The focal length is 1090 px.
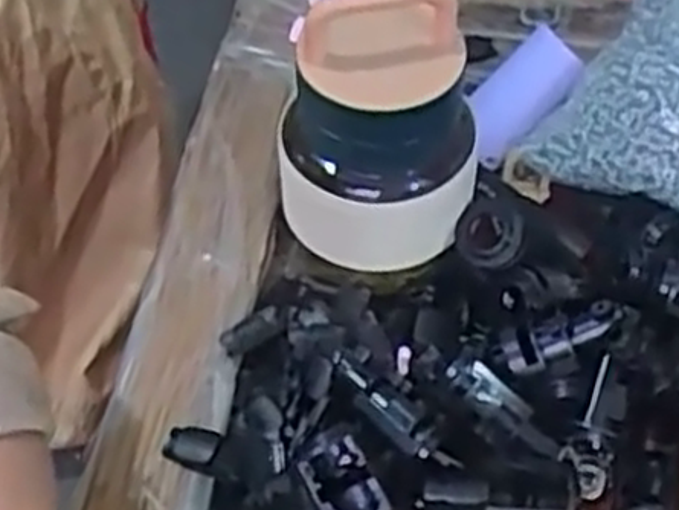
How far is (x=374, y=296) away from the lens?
17.23 inches

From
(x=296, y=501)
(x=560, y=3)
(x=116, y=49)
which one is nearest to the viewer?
(x=296, y=501)

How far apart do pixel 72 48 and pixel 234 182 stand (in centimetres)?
45.5

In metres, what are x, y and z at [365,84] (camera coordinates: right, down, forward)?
(0.009, -0.059, 0.377)

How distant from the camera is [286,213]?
445 millimetres

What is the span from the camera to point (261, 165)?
475mm

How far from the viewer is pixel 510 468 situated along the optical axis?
39.2 centimetres

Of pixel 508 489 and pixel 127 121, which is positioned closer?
pixel 508 489

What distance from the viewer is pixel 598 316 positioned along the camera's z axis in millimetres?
386

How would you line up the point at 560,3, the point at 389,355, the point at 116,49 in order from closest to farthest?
the point at 389,355
the point at 560,3
the point at 116,49

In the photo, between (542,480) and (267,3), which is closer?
(542,480)

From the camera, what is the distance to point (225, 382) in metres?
0.41

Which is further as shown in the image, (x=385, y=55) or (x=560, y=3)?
(x=560, y=3)

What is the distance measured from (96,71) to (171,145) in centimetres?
12.4

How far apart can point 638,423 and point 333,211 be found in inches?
5.72

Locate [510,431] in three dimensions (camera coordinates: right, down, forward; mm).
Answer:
(62, 64, 391)

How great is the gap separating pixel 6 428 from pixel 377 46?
18.2 centimetres

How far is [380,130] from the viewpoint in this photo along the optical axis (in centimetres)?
37.9

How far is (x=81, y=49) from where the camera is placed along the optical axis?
34.77 inches

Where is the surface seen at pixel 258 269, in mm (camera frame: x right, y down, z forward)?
(-33, 6, 448)

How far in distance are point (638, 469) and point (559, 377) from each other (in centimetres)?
4.7

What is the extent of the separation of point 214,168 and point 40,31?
1.417 ft

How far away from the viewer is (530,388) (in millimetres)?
395
